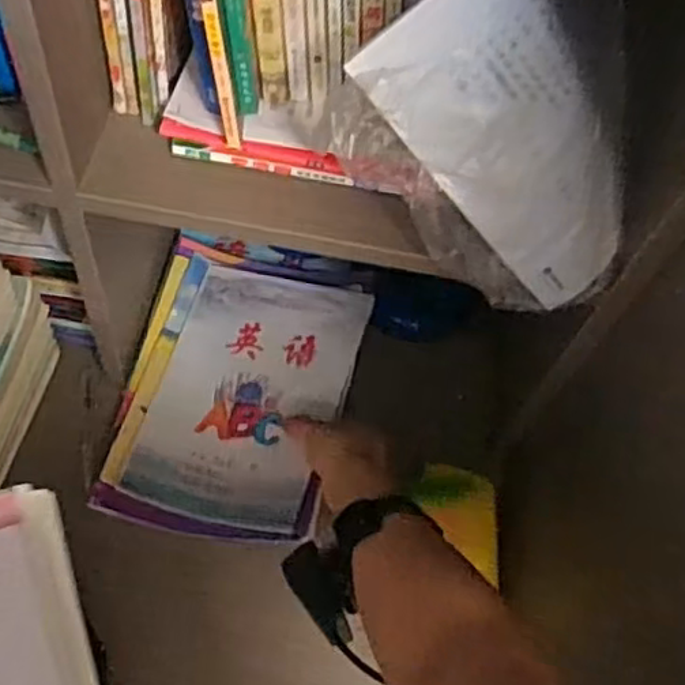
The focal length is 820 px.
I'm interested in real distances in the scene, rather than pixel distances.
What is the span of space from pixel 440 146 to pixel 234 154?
0.16 meters

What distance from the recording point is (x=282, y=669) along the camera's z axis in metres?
0.70

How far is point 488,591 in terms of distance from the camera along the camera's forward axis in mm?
471

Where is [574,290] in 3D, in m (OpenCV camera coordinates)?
(0.146, -0.033, 0.541)

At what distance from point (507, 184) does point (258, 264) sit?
0.42 metres

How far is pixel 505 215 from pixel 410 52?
0.369 ft

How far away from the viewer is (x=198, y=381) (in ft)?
2.57

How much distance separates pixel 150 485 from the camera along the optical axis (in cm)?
73.1

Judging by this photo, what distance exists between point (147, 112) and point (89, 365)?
315mm

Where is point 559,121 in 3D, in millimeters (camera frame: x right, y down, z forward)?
(119, -122, 472)

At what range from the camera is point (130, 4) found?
50.0cm

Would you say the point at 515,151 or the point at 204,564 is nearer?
the point at 515,151

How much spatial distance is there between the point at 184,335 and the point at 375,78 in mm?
417

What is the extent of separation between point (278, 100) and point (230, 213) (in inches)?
4.55

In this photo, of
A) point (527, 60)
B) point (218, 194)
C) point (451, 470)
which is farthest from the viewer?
point (451, 470)

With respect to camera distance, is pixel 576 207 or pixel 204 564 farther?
pixel 204 564

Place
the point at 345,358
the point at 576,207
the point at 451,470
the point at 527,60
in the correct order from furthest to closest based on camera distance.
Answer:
1. the point at 345,358
2. the point at 451,470
3. the point at 576,207
4. the point at 527,60

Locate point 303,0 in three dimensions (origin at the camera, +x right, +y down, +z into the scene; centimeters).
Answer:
(-2.5, -20.8, 50.5)

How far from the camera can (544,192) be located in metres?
0.50

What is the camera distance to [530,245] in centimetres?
51.7

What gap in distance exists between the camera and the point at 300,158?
1.814ft

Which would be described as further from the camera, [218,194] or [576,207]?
[218,194]

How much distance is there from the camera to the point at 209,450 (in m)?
0.75
